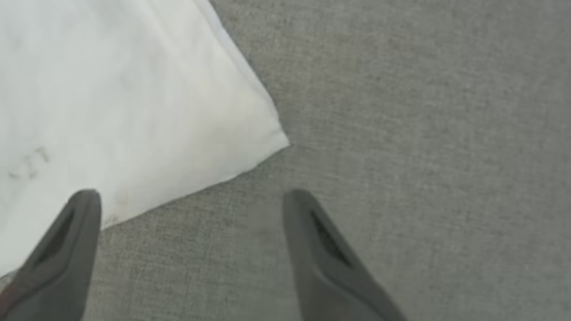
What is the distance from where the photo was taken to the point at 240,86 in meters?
0.161

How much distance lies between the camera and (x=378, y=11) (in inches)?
7.08

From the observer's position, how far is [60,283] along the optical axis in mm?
73

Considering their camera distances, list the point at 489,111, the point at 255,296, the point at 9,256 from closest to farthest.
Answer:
the point at 9,256 → the point at 255,296 → the point at 489,111

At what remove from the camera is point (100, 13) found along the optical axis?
14.6cm

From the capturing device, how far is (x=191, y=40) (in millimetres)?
156

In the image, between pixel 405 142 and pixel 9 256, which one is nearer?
pixel 9 256

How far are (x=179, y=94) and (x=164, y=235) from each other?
0.049m

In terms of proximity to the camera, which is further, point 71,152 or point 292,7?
point 292,7

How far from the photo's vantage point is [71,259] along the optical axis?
78 mm

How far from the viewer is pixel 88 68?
5.66 inches

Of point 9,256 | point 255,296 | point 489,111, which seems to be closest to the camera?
point 9,256

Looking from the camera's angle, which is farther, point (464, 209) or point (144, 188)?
point (464, 209)

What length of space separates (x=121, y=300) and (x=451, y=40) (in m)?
0.155

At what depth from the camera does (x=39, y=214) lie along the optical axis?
0.138m

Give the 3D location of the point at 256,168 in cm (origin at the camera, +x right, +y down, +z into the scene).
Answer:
(-1.0, 0.3, 16.3)

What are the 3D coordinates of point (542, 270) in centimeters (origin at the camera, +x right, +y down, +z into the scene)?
(9.8, 4.3, 19.8)

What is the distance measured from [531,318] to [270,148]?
0.403 ft

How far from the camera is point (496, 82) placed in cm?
19.5

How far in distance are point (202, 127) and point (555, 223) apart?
0.474 ft

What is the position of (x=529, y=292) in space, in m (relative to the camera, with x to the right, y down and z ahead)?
(0.092, 0.051, 0.196)

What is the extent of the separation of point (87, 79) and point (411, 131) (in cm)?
11.7

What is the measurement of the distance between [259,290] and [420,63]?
0.103 m
